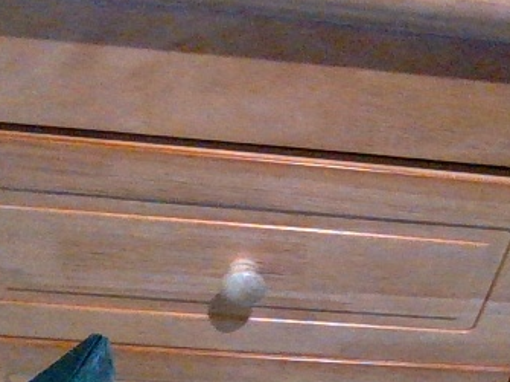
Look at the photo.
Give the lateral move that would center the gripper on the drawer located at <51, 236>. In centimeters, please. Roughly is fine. Taken left-right from the claw, the drawer located at <51, 236> is located 14 centimeters to the left.
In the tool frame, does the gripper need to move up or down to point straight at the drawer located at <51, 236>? To aim directly at the drawer located at <51, 236>, the end effector must shift, in its own frame, down.
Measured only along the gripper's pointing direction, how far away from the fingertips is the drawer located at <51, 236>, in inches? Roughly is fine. The fingertips would draw even with the drawer located at <51, 236> after a forward move of 8 inches.
